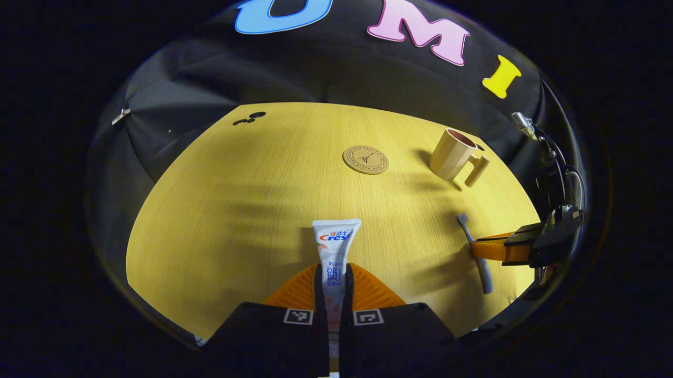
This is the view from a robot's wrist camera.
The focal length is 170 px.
the toothpaste tube seen at (337, 246) vs the wooden bench seen at (236, 210), which is further away
Reply in plain English.
For the toothpaste tube seen at (337, 246) versus the wooden bench seen at (236, 210), the deeper object is the wooden bench.
Would you say the surface at (285, 224) or the surface at (287, 310) is farther from the camera? Reply in plain English.
In terms of distance to the camera, between the surface at (285, 224) and the surface at (287, 310) the larger belongs to the surface at (285, 224).
Between the surface at (204, 259) and the surface at (451, 168), which is further from where the shot was taken? Reply in plain English.
Depth comparison of the surface at (451, 168) and the surface at (204, 259): the farther is the surface at (451, 168).
how far away is the wooden bench seen at (236, 210) from the toothpaste tube seen at (337, 246)
(in centimeters) Reply in plain English.
The segment joining the toothpaste tube seen at (337, 246) and the wooden bench seen at (236, 210) has a length of 15.4 centimetres.
What's nearer the camera in this picture, the surface at (217, 157) or the surface at (377, 90)? Reply in plain English.
For the surface at (217, 157) versus the surface at (377, 90), closer to the camera is the surface at (217, 157).
